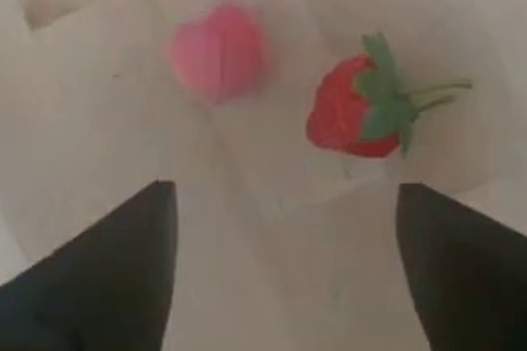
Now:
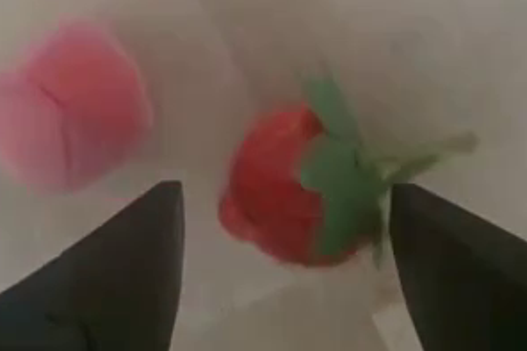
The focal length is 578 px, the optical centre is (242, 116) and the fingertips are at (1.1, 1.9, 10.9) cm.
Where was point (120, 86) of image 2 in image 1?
[251, 42]
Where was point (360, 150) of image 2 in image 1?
[398, 86]
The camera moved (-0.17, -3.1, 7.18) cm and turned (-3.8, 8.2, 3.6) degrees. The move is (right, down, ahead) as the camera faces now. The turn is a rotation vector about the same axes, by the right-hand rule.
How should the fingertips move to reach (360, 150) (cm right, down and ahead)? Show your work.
Match in image 1: (398, 86)
Lens distortion: small
Without the rotation = (398, 86) rotated by (3.8, -8.2, -3.6) degrees = (309, 42)
Disparity in y = 42 − 150 = -108 px
Pixels from centre = 42 − 116 = -74 px
Depth = (focal length × move down − pixels from centre × move ahead) / disparity = (578 × (-3.1) − (-74) × 7.18) / (-108) = (-1791.8 − (-531.32)) / (-108) = -1260.48 / (-108) = 11.7 cm
Right of the camera = (x − centre x) × depth / focal length = (360 − 242) × 11.7 / 578 = 2.4 cm
Down from the camera = (y − centre y) × depth / focal length = (150 − 116) × 11.7 / 578 = 0.7 cm
From the fingertips = (right, down, depth) − fingertips = (2.4, 0.7, 11.7) − (1.1, 1.9, 10.9) = (1.3, -1.2, 0.8) cm
Between the fingers? maybe
